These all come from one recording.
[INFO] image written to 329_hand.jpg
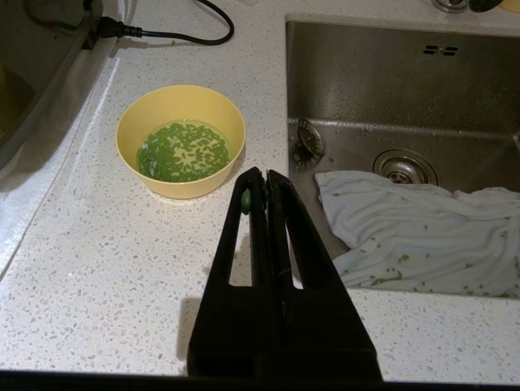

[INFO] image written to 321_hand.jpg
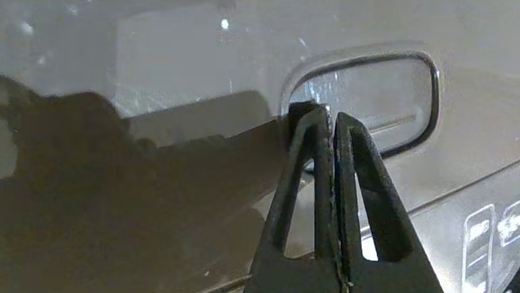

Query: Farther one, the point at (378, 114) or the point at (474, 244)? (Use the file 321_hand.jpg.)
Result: The point at (474, 244) sits farther back.
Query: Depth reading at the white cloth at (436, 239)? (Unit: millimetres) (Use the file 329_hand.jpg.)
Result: Approximately 449 millimeters.
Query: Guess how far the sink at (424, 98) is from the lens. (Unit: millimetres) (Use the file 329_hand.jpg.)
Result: Roughly 535 millimeters from the viewpoint.
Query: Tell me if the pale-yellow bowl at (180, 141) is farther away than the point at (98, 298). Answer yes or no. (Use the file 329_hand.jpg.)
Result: yes
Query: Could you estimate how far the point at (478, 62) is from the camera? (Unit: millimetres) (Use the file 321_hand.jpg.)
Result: Depth: 176 millimeters.
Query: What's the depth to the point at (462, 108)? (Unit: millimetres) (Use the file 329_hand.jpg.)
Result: Somewhere near 548 millimeters.
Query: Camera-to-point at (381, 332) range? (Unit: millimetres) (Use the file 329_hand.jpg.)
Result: 276 millimeters from the camera.
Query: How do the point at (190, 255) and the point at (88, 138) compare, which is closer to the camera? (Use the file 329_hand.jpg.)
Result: The point at (190, 255) is closer to the camera.
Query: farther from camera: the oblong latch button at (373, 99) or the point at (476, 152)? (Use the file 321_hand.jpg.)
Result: It would be the point at (476, 152).
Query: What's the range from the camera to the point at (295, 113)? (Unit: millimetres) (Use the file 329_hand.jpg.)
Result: It's about 556 millimeters away.
